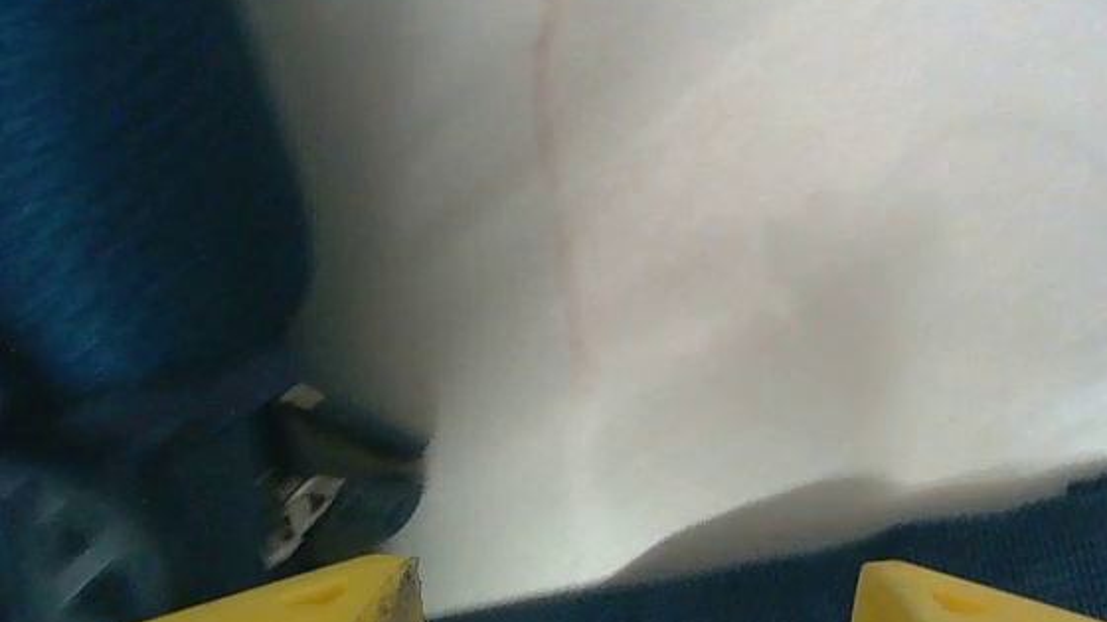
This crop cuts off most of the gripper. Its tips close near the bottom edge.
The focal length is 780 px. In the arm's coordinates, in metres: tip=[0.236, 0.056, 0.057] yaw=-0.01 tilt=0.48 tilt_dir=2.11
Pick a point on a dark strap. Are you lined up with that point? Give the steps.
Dark strap: at (831, 607)
Where the gripper would land: (706, 495)
Offset right in the image: about 0.022 m
Offset up in the image: about -0.017 m
Image right, in the arm's axes = (cos(yaw), sin(yaw)) = (cos(-0.01), sin(-0.01)) = (1.000, -0.010)
Image up, in the arm's axes = (-sin(yaw), cos(yaw)) = (0.010, 1.000)
Move = offset right * image right + offset up * image up = 0.022 * (1.000, -0.010) + (-0.017) * (0.010, 1.000) = (0.022, -0.017) m
Target = tip + move = (0.236, 0.056) + (0.022, -0.017) = (0.258, 0.039) m
Length of the move = sqrt(0.022^2 + (-0.017)^2) = 0.028 m
Lined up (within 0.02 m)? 0.028 >= 0.02, so no
